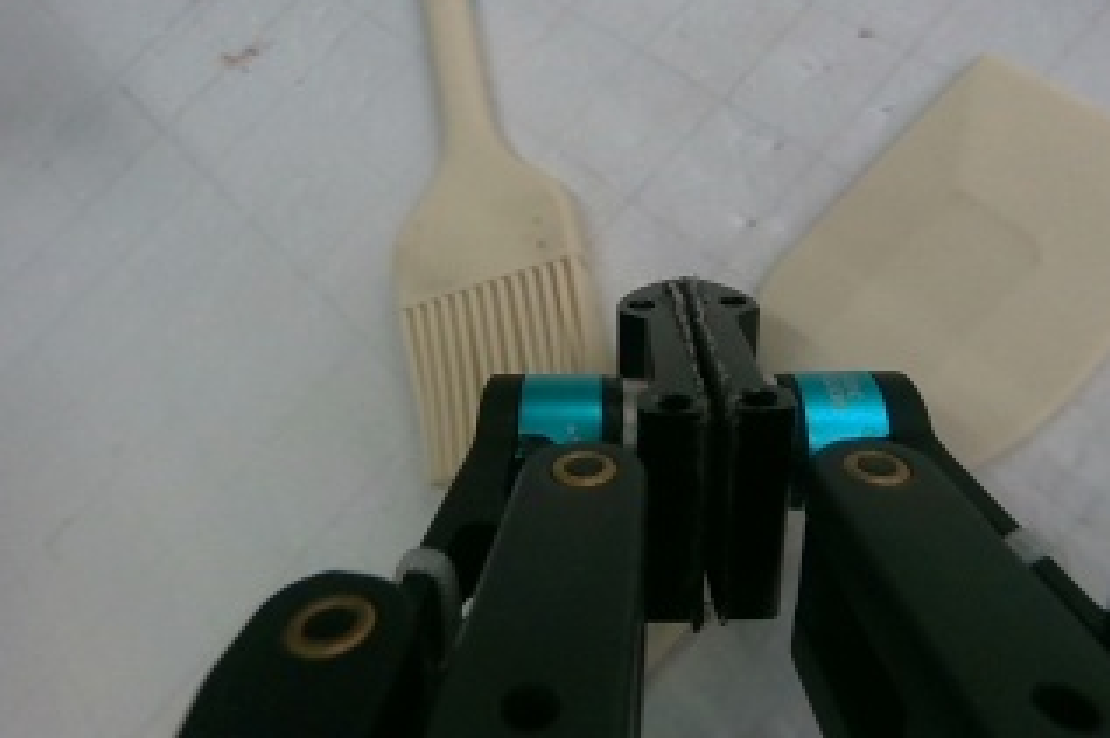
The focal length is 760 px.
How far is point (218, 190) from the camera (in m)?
0.154
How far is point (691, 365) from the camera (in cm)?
8.2
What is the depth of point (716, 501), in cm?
7.6
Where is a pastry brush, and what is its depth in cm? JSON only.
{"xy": [484, 274], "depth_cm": 12.0}
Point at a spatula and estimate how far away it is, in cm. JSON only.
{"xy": [999, 250], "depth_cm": 10.8}
